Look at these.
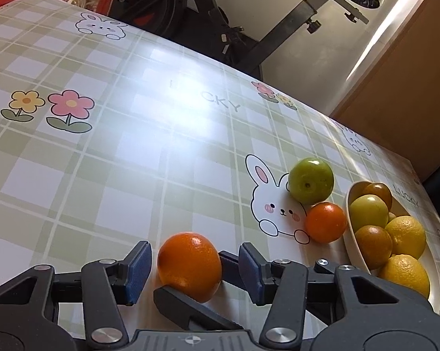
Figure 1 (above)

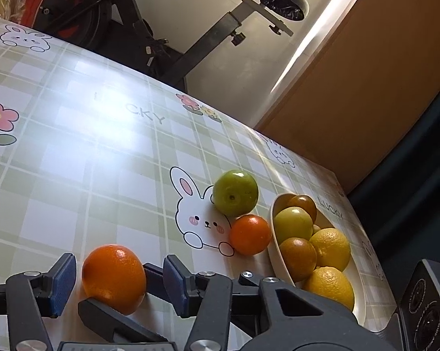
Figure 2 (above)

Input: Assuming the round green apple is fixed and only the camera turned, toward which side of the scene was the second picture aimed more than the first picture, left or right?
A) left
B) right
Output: B
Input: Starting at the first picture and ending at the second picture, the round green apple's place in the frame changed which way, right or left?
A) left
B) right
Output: A
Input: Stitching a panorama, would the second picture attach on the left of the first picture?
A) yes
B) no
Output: B
